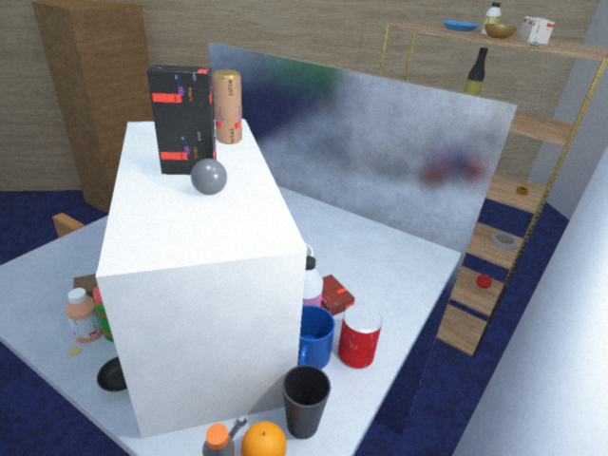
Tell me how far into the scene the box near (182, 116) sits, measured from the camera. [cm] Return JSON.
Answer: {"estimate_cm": 64.1}
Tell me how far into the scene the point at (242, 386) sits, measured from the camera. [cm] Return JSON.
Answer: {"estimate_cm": 65.4}
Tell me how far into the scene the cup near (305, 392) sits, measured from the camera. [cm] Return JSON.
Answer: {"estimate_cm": 69.3}
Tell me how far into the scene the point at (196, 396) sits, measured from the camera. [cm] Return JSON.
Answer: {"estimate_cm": 63.7}
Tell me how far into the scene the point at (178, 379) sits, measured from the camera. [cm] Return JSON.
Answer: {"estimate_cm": 60.4}
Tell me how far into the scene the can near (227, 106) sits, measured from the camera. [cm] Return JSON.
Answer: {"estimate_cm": 77.5}
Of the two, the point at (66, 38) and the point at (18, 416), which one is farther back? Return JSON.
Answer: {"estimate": "point at (66, 38)"}
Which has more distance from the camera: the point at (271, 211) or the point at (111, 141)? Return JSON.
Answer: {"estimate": "point at (111, 141)"}
